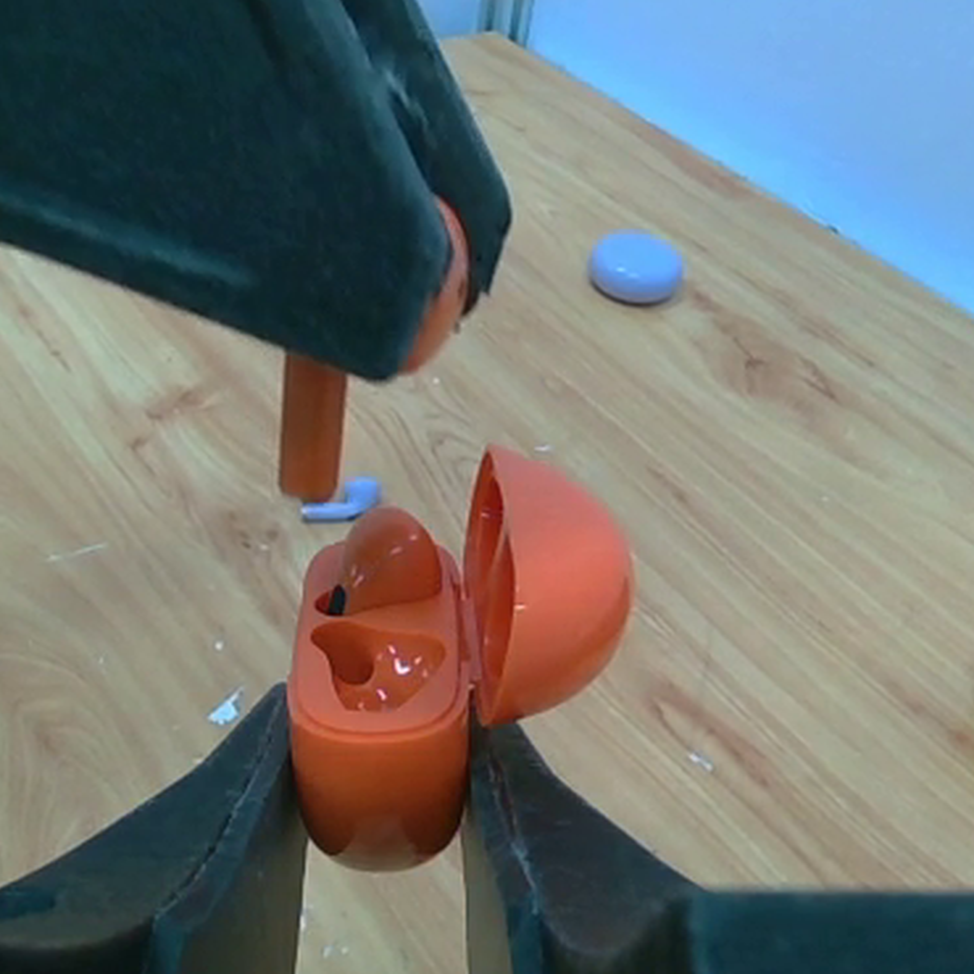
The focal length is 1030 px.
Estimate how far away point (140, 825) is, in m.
0.09
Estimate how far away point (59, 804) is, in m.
0.31
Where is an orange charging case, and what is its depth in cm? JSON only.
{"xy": [519, 627], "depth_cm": 10.5}
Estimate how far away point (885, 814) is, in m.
0.34
